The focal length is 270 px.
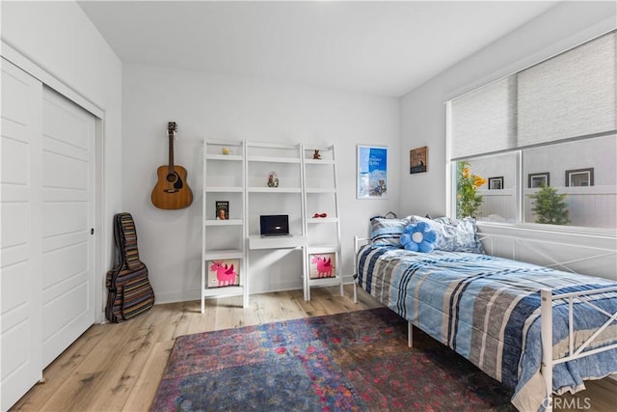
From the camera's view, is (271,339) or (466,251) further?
(466,251)

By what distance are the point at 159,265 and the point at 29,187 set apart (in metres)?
1.55

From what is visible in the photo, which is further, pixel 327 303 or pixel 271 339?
pixel 327 303

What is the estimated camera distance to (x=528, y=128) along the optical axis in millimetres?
2283

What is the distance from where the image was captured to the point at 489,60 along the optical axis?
255 cm

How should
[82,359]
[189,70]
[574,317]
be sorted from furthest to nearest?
[189,70], [82,359], [574,317]

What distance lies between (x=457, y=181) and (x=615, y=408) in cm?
215

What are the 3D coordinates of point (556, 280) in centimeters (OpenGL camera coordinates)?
(148, -44, -158)

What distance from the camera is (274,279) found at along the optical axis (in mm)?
3256

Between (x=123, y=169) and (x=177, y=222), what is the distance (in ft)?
2.50

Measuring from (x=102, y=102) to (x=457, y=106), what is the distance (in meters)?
3.56

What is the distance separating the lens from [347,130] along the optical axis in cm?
356

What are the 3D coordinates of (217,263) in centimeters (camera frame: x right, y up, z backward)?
(-97, -61, -281)

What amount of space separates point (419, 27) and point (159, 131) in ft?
8.96

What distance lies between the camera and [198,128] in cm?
299

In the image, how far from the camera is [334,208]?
3518 millimetres

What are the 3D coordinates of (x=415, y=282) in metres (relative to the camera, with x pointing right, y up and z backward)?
(0.78, -0.55, -1.93)

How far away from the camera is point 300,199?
3.34 metres

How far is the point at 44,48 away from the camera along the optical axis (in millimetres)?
1625

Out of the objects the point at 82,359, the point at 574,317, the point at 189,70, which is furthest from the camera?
the point at 189,70

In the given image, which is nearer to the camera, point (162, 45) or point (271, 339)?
point (271, 339)

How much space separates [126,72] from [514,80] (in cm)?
380

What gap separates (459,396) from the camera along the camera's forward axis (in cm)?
148
